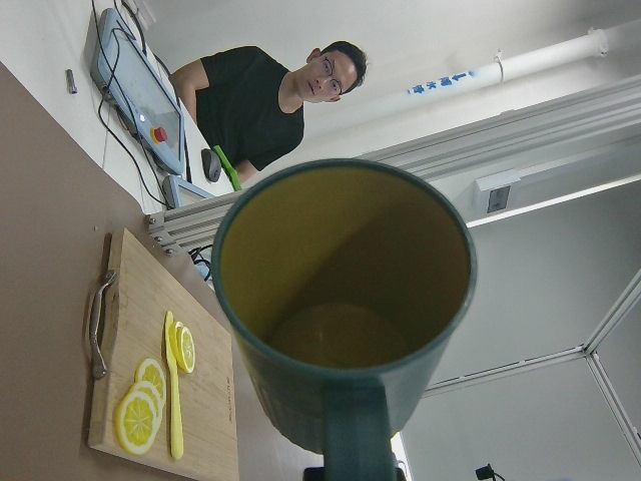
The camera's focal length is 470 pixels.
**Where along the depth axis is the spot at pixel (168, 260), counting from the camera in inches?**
25.7

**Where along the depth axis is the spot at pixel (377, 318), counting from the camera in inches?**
7.8

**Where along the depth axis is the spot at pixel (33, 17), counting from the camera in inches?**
26.8

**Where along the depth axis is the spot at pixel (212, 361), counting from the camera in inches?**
27.0

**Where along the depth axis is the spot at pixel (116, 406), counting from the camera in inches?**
16.7

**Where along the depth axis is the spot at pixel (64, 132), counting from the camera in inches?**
19.5

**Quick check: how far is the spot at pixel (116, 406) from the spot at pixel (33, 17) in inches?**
23.4

